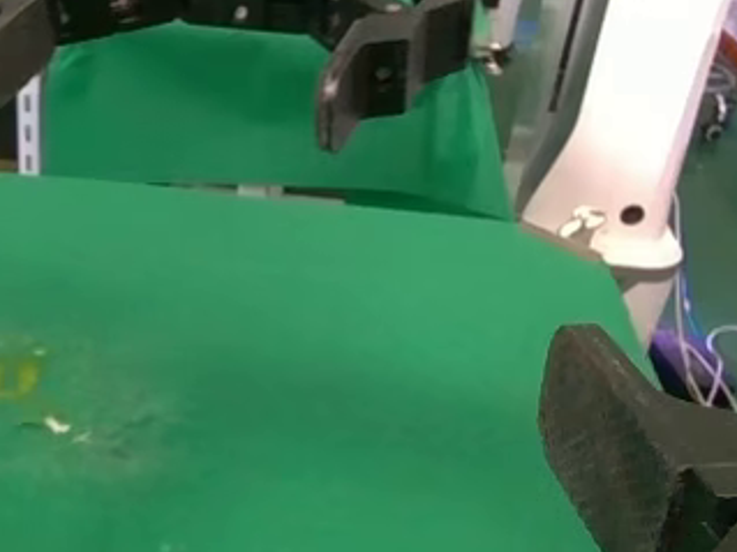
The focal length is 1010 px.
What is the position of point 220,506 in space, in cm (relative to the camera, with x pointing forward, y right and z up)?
(56.3, -8.4, -13.1)

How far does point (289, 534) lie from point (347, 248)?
32.6 centimetres

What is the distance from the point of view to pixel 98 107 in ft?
4.265

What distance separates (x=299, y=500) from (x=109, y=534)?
113 mm

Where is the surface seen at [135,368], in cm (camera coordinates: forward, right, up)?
(65.2, -15.5, -6.1)

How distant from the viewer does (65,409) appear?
602 mm

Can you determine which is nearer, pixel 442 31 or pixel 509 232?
pixel 442 31

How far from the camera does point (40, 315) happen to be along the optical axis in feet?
2.234

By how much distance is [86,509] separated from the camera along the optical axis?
1.762ft

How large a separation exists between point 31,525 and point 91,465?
0.191ft

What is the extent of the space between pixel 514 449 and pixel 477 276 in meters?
0.204

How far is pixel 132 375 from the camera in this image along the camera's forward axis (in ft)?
2.117

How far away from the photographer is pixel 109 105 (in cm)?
130.4

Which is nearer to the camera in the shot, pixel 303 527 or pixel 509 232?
pixel 303 527

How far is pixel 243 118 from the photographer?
53.31 inches

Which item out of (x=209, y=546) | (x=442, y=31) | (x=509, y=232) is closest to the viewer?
(x=442, y=31)

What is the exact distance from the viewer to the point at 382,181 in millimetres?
1417

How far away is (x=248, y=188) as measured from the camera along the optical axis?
55.02 inches

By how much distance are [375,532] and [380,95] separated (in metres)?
0.341

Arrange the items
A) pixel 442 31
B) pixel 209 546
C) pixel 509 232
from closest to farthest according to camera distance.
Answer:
pixel 442 31, pixel 209 546, pixel 509 232

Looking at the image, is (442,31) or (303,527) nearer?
(442,31)

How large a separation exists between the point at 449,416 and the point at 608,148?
132.5 cm

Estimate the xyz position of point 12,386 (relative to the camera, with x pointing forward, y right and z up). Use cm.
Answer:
(61.1, -22.6, -7.1)
